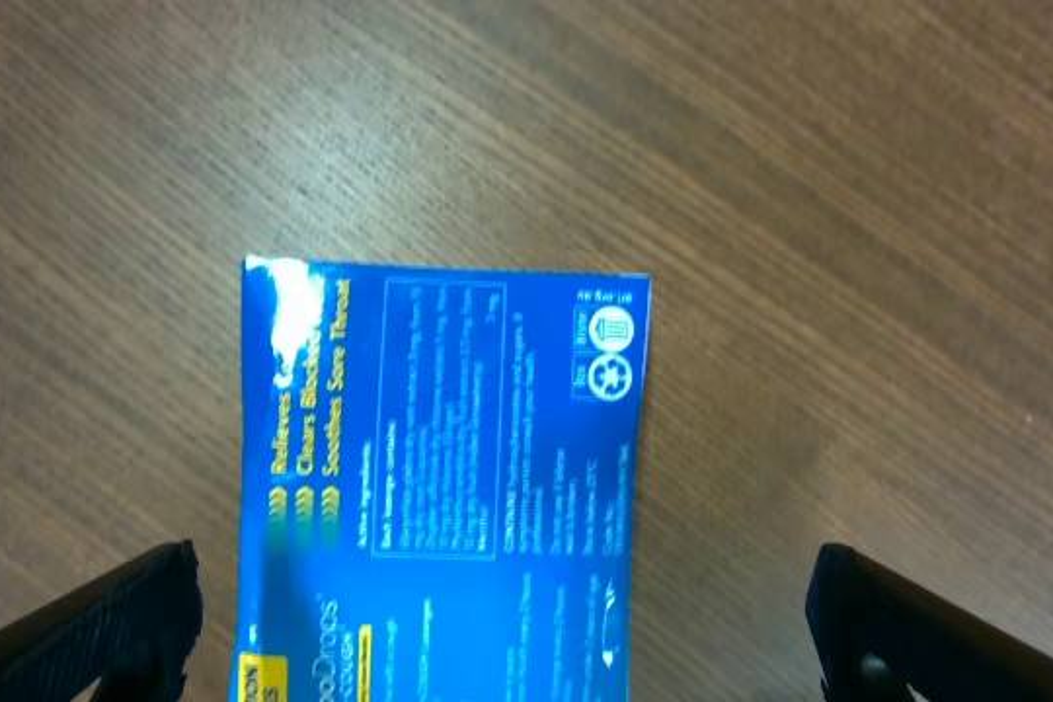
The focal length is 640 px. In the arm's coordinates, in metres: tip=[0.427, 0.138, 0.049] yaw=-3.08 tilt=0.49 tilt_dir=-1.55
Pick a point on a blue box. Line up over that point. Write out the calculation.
Blue box: at (443, 383)
Where the gripper would land: (500, 504)
Offset right in the image ≈ -0.013 m
Offset up in the image ≈ 0.028 m
Image right, in the arm's axes = (cos(yaw), sin(yaw)) = (cos(-3.08), sin(-3.08)) = (-0.998, -0.062)
Image up, in the arm's axes = (-sin(yaw), cos(yaw)) = (0.062, -0.998)
Move = offset right · image right + offset up · image up = -0.013 · (-0.998, -0.062) + 0.028 · (0.062, -0.998) = (0.015, -0.027) m
Target = tip + move = (0.427, 0.138) + (0.015, -0.027) = (0.442, 0.111) m
Distance to move = √(0.015² + (-0.027)²) = 0.031 m
Lined up before the move (within 0.02 m)? 0.031 ≥ 0.02, so no
